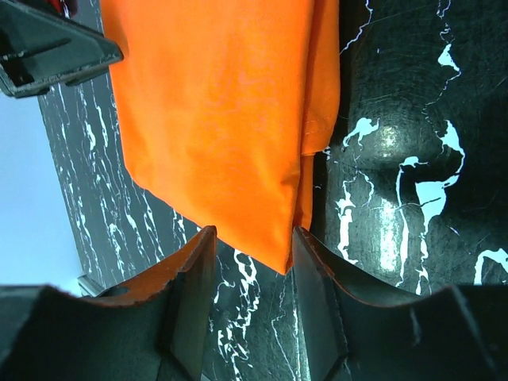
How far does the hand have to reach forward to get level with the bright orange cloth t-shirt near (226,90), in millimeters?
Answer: roughly 80 millimeters
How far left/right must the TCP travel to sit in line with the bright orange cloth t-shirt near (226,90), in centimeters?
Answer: 1.6 centimeters to the left
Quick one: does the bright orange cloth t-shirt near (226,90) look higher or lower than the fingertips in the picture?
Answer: higher
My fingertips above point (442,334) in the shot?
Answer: yes
